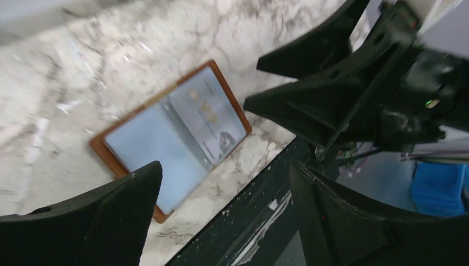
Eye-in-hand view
<question>Bucketing x into two bins where bin 0 is the left half, which does the part of the brown card holder located at <100, 148> fall in, column 0 or column 1?
1: column 1
2: column 0</question>
<answer>2</answer>
<question>Which vertical rule-of-thirds line is the brown card holder located at <100, 148> farther from: right or left?
1: right
2: left</question>
<answer>1</answer>
